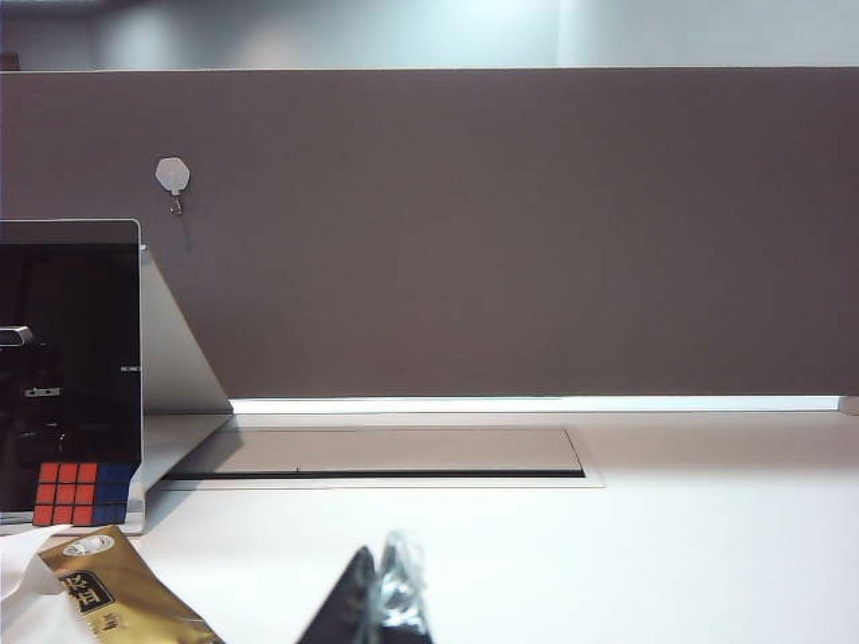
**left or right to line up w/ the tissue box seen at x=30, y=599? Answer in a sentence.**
Aligning the TCP with the tissue box seen at x=30, y=599 requires a shift to the left.

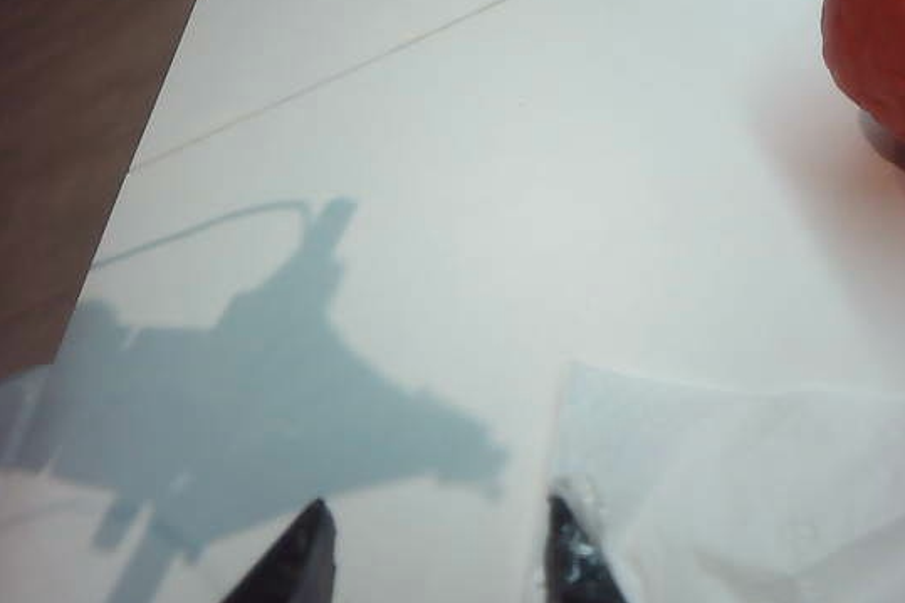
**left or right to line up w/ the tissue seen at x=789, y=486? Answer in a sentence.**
Aligning the TCP with the tissue seen at x=789, y=486 requires a shift to the right.

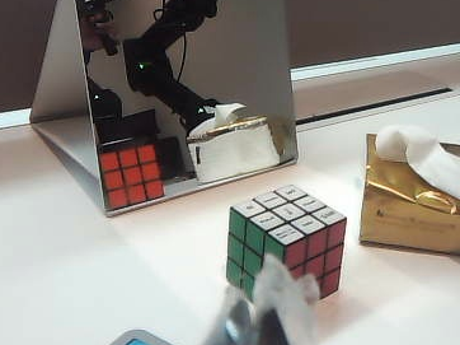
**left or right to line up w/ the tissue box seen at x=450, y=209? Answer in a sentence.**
Aligning the TCP with the tissue box seen at x=450, y=209 requires a shift to the right.

